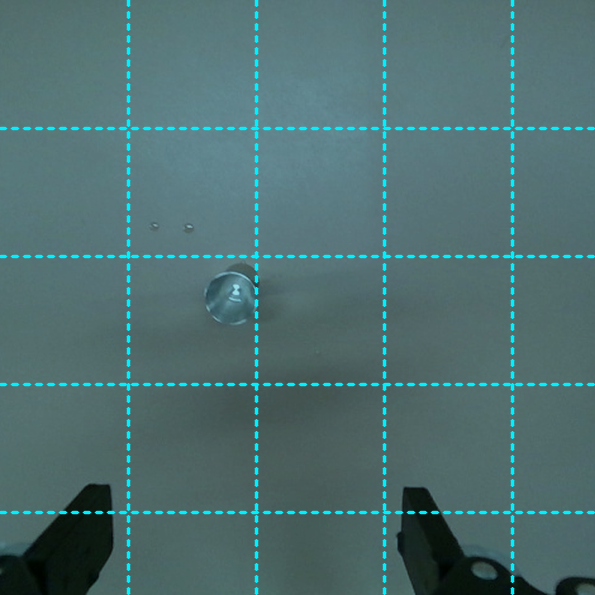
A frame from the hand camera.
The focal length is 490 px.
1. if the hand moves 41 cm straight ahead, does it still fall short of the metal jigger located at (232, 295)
no
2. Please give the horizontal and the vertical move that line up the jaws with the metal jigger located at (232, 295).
left by 4.3 cm, up by 5.0 cm
